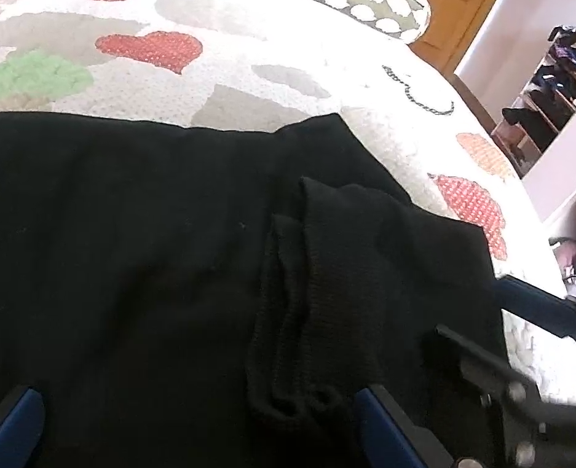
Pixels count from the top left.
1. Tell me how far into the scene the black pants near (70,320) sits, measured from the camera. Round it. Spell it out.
eleven centimetres
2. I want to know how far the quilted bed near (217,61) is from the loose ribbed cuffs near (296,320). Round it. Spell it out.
twenty-five centimetres
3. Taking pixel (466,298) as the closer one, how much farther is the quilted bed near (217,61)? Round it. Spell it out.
eleven centimetres
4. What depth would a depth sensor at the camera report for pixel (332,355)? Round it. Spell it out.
thirteen centimetres
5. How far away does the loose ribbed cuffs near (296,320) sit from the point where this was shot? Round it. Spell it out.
thirteen centimetres
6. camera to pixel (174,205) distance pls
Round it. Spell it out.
fifteen centimetres
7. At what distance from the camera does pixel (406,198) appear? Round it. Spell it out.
twenty-two centimetres
